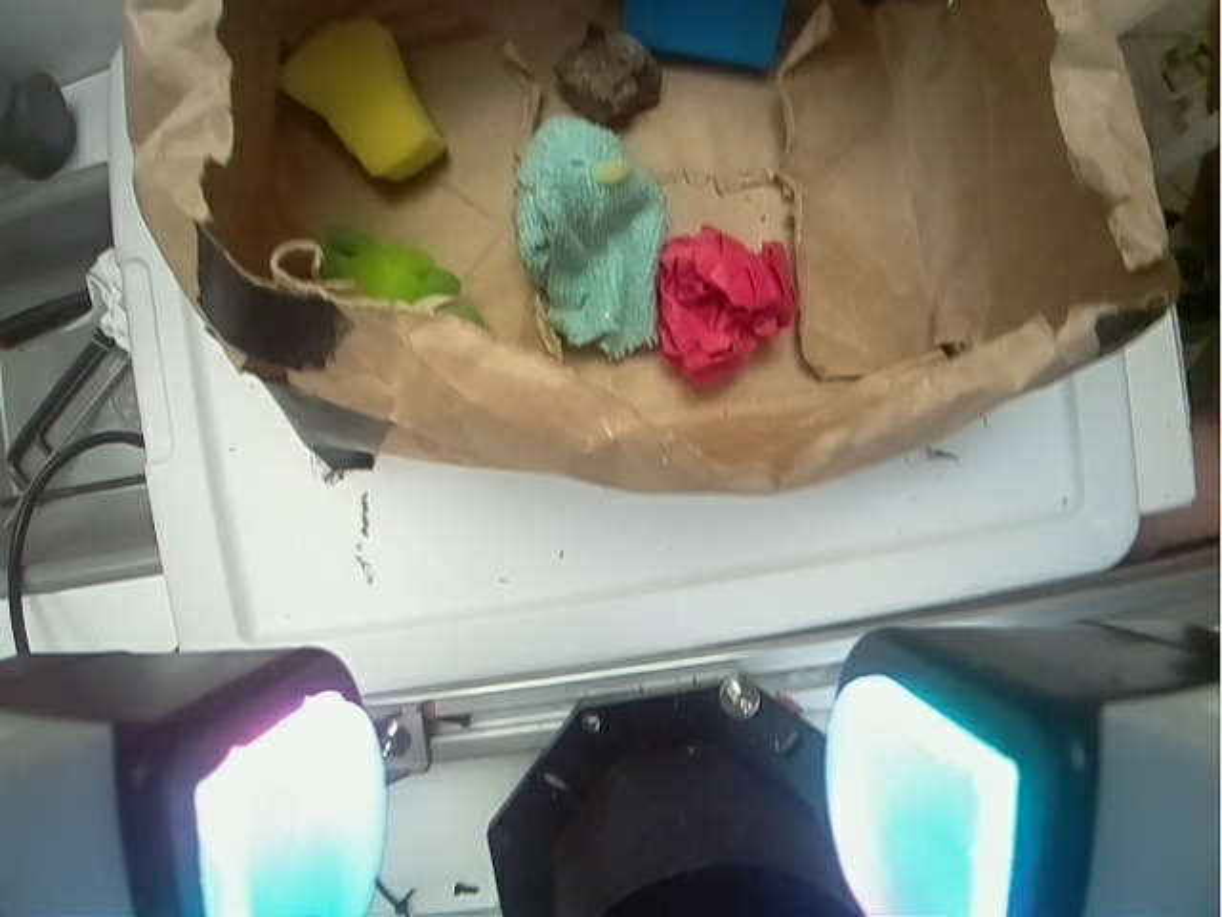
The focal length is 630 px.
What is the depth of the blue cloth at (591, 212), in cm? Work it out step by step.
True size: about 7.6 cm
Edge pixels: (579, 347), (599, 124)
Size in pixels = sqrt((599 - 579)^2 + (347 - 124)^2) = 224 px
Distance from the camera = focal length * true size / size in pixels = 630 * 7.6 / 224 = 21.4 cm
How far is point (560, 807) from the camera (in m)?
0.245
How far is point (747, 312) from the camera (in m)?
0.219
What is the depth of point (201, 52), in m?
0.135
